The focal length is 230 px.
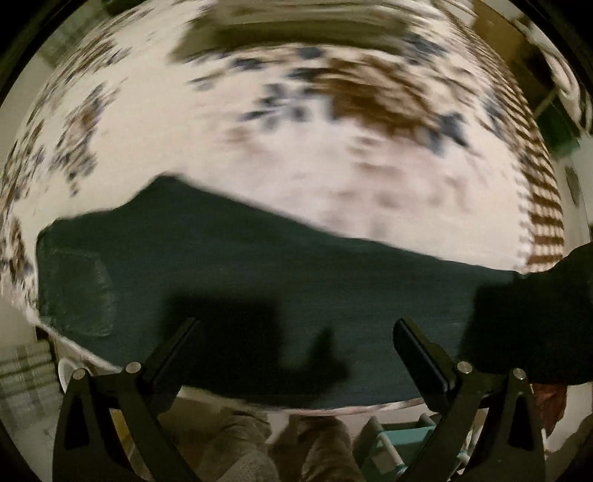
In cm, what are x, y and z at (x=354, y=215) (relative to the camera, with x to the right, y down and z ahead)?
(4.5, -3.0, 18.1)

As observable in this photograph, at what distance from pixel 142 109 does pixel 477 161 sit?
40.0cm

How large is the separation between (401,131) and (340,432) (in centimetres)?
67.6

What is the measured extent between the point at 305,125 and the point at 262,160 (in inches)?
2.09

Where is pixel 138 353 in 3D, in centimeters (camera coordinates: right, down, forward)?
(-15.5, 9.8, 16.2)

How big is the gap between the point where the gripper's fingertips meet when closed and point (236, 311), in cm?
6.1

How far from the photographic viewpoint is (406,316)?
0.165 metres

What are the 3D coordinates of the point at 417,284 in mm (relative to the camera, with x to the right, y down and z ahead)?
(97, 26, 168)

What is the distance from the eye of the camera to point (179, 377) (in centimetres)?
7.5

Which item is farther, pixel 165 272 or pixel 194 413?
pixel 194 413

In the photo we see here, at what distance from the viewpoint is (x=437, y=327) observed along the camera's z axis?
0.164m

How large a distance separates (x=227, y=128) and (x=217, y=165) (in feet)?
0.133

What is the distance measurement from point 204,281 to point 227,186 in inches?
3.23

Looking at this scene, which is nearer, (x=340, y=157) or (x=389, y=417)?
(x=340, y=157)

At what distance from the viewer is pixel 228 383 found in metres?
0.159

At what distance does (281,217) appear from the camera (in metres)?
0.176

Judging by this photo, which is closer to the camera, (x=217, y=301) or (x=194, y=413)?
(x=217, y=301)

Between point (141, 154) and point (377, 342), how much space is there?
0.954 ft

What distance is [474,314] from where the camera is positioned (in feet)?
0.542

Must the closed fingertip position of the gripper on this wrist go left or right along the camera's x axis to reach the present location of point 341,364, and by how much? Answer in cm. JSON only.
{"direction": "right", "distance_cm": 3.4}

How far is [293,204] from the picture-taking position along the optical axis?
0.596 feet

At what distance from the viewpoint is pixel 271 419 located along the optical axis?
55.9cm

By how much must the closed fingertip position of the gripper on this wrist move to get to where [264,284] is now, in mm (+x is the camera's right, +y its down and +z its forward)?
(-26, -11, 38)

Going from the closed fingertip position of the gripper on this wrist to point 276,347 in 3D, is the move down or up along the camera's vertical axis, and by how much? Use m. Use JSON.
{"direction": "down", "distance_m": 0.039}

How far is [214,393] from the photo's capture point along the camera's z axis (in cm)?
16.0
